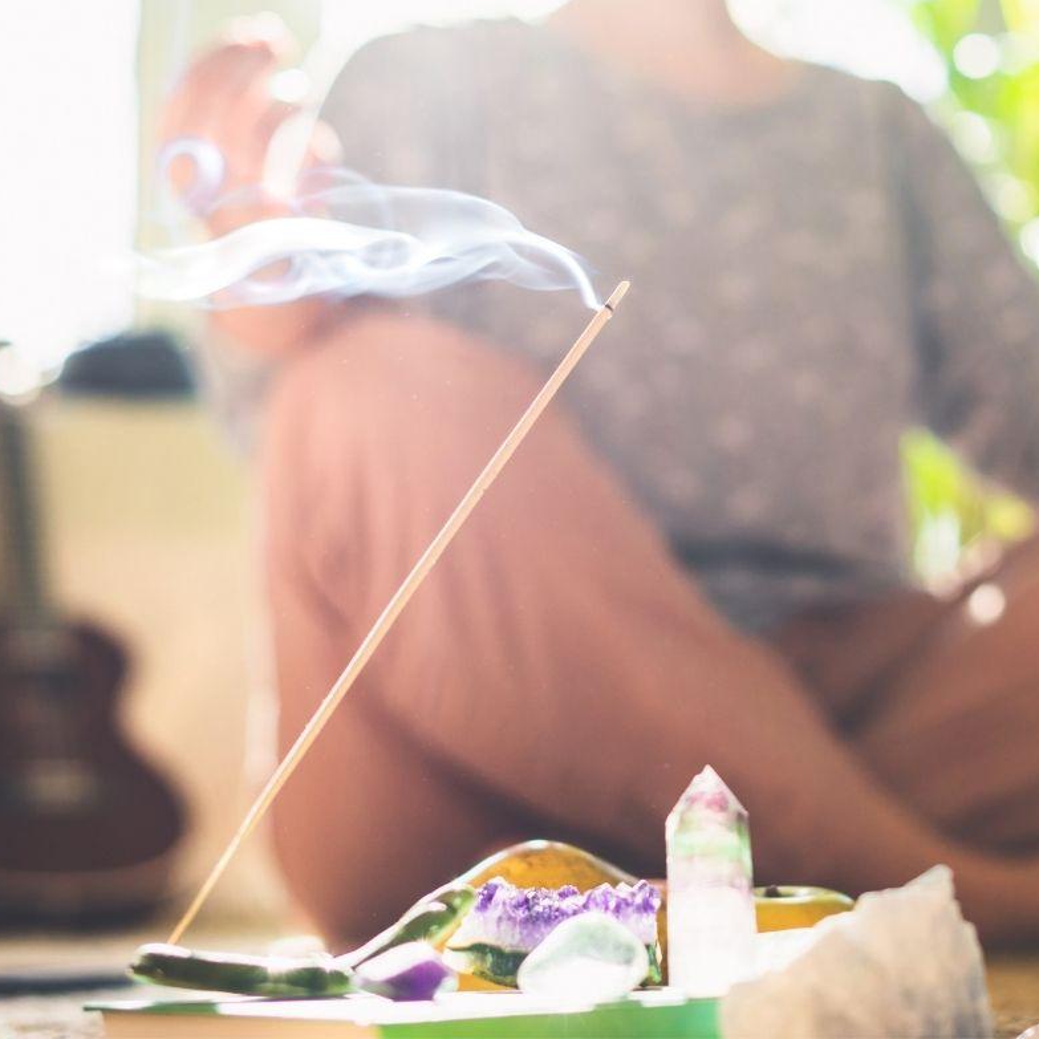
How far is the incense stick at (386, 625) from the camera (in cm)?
59.5
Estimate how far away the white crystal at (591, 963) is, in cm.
50.8
